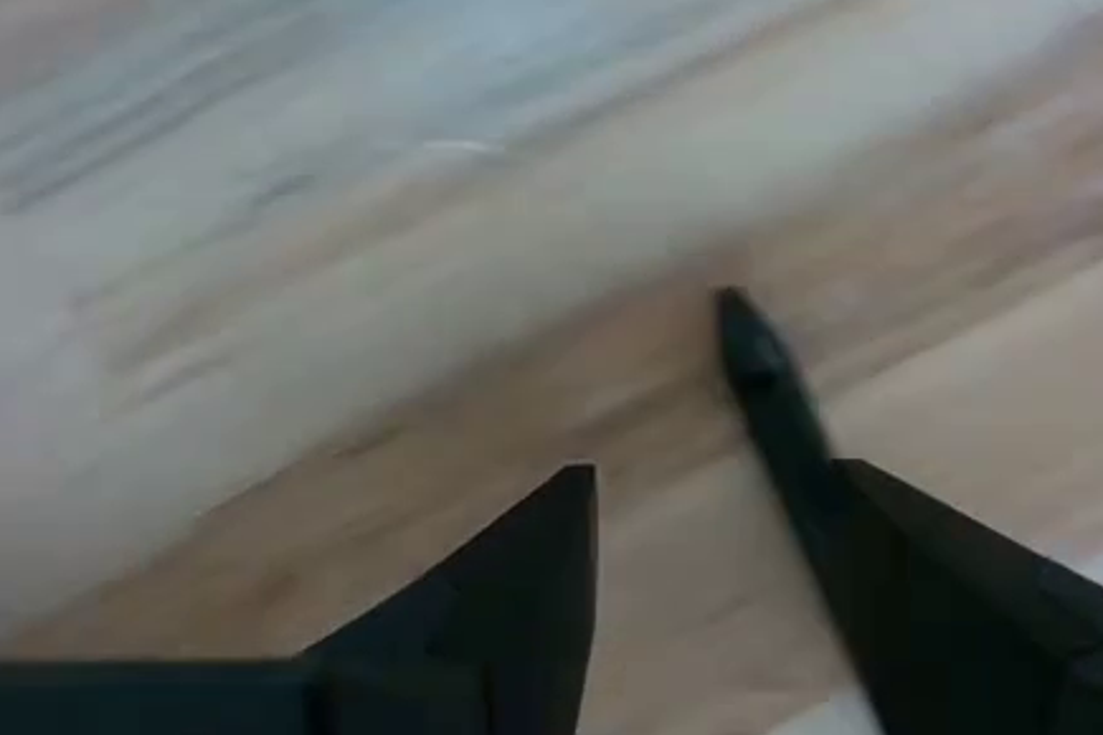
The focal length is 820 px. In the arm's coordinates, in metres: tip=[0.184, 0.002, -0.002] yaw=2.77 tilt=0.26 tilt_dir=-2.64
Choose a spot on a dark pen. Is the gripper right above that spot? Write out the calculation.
Dark pen: pixel (779, 409)
Where the gripper would land: (691, 473)
Offset right in the picture ~ 0.012 m
Offset up in the picture ~ 0.010 m
Picture right, in the arm's axes = (cos(yaw), sin(yaw)) = (cos(2.77), sin(2.77)) = (-0.932, 0.363)
Picture up, in the arm's axes = (-sin(yaw), cos(yaw)) = (-0.363, -0.932)
Move = offset right * picture right + offset up * picture up = 0.012 * (-0.932, 0.363) + 0.010 * (-0.363, -0.932) = (-0.015, -0.005) m
Target = tip + move = (0.184, 0.002) + (-0.015, -0.005) = (0.169, -0.003) m
Length of the move = sqrt((-0.015)**2 + (-0.005)**2) = 0.016 m
Lined up (within 0.02 m)? 0.016 < 0.02, so yes
